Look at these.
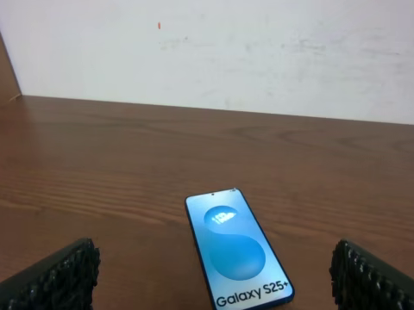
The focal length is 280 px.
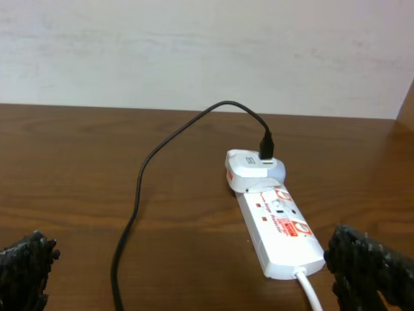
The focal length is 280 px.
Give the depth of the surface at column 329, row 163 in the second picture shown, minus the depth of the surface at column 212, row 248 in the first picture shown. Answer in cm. 19.7
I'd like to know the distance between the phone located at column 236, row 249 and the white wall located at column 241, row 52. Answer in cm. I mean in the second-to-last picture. 40.2
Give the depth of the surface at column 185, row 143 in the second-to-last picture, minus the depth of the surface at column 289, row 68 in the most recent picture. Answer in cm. -10.7
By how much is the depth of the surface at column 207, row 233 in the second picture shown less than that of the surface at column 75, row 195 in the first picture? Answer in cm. 5.1
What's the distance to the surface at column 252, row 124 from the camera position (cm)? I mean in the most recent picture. 58.7
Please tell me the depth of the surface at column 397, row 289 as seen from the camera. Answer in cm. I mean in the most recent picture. 7.0
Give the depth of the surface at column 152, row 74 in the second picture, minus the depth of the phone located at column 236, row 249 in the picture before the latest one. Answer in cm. 27.8
